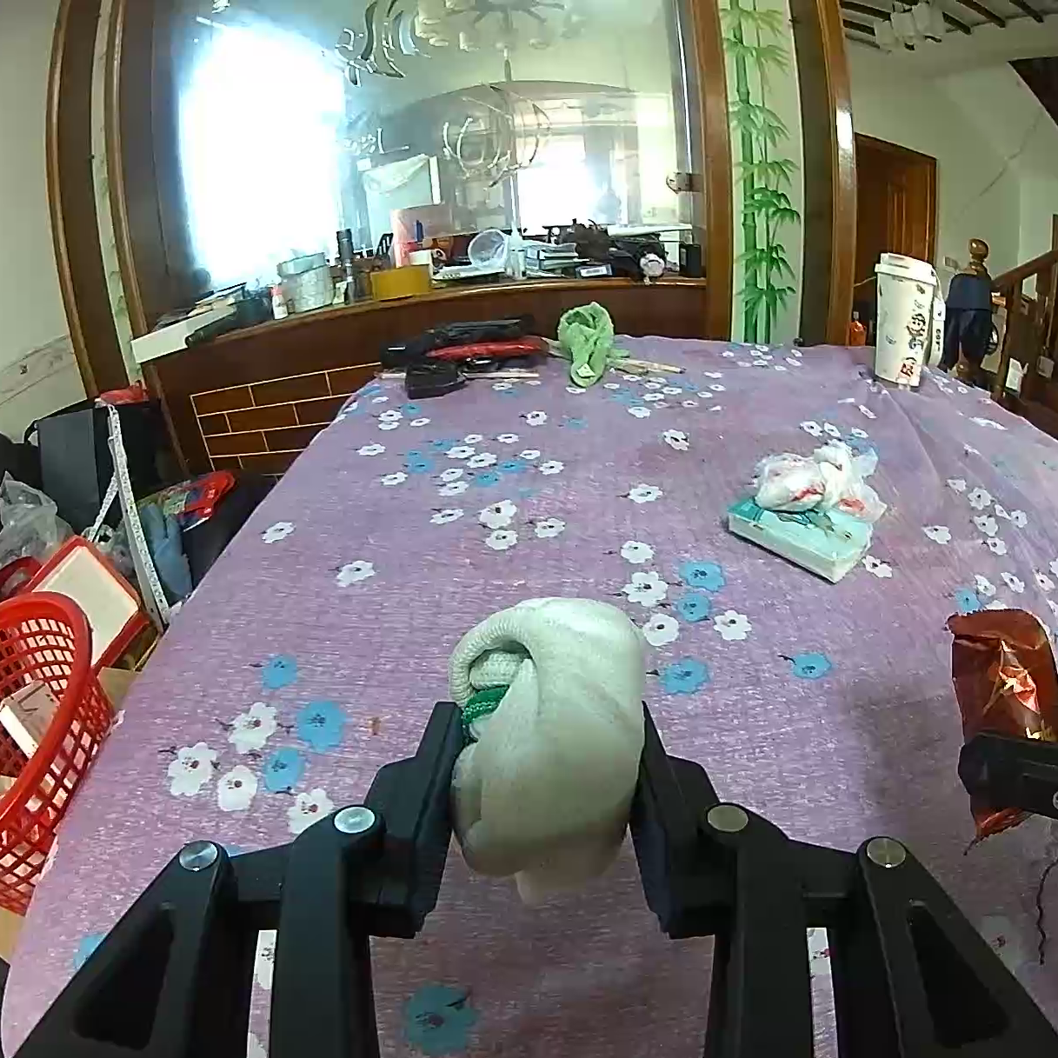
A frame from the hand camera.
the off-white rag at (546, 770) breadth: 3.2cm
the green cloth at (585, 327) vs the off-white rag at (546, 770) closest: The off-white rag
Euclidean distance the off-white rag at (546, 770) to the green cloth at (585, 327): 62.7cm
